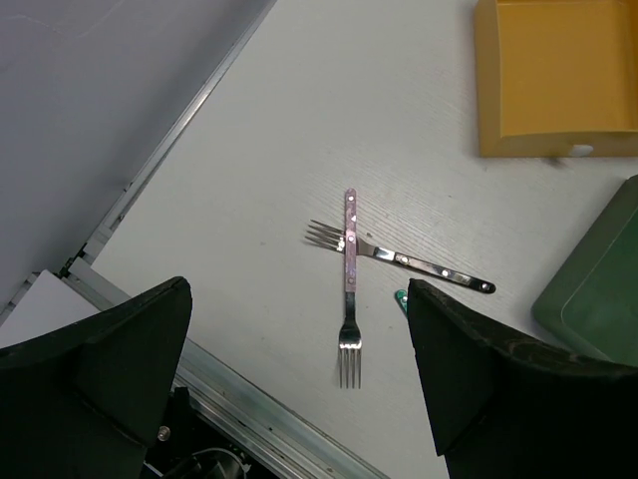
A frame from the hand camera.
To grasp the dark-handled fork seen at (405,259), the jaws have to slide right.
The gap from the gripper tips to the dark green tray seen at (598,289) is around 42.2 cm.
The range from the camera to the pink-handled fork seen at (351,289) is 43.1 cm.
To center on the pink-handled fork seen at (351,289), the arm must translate right.
